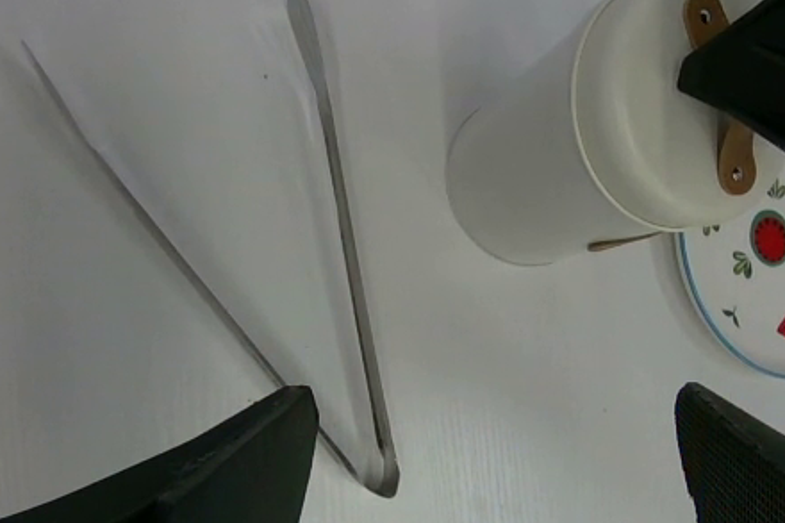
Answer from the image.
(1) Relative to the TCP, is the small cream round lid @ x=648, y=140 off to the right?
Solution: Yes
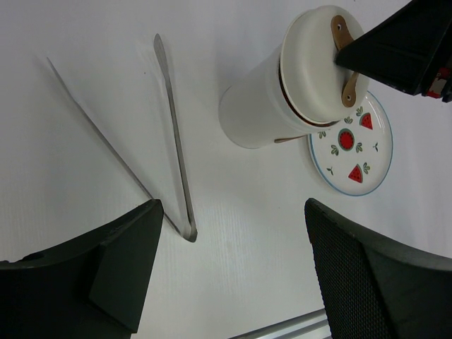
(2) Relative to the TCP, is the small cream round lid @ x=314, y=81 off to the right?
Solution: Yes
